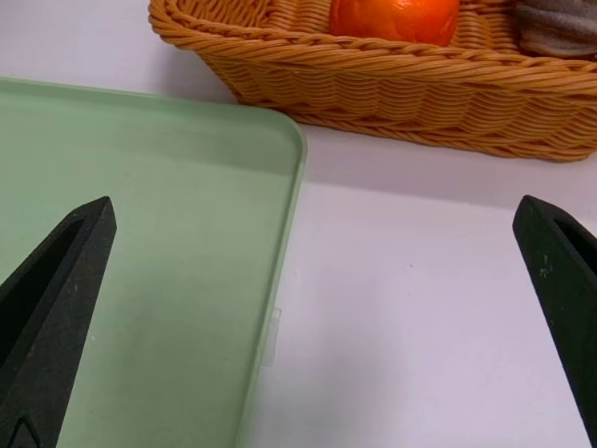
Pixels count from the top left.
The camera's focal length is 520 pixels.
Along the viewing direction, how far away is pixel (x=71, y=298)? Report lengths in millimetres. 91
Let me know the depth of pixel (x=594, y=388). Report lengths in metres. 0.089
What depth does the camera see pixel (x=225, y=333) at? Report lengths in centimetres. 25.7
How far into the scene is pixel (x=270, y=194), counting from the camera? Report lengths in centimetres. 30.5
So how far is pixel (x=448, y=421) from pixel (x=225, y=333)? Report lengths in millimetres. 112
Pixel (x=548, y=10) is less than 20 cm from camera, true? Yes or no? No.
